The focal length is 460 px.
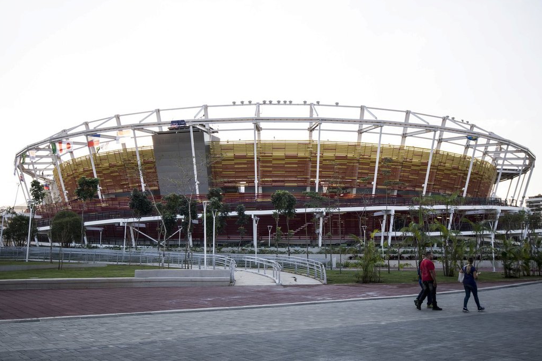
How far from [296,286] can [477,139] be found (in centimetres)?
5278

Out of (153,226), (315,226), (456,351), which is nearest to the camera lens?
(456,351)

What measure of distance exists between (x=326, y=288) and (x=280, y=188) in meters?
46.5

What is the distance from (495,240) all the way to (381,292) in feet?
106

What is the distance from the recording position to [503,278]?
29442 millimetres

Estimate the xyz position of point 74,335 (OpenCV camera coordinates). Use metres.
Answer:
(-3.89, 3.07, 9.17)

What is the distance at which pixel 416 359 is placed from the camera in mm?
7297

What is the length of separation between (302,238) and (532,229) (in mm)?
28897

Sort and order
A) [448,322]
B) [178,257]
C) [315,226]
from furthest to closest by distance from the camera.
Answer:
[315,226]
[178,257]
[448,322]

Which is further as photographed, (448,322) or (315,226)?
(315,226)

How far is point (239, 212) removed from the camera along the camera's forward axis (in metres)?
54.5

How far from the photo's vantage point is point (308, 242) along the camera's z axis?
63.9 metres

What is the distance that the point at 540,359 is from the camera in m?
7.24

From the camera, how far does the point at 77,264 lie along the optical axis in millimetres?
35698

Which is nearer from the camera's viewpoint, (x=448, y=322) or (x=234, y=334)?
(x=234, y=334)

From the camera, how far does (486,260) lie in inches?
1665

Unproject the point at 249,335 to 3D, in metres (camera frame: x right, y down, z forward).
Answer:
(-0.44, 3.18, 9.52)

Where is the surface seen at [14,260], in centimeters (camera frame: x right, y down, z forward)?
(-2467, 771, 4454)

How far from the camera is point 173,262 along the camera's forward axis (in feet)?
135

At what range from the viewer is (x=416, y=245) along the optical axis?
43.9 metres

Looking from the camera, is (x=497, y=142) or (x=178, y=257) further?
(x=497, y=142)

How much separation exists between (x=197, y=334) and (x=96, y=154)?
217 feet

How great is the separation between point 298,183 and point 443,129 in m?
20.8
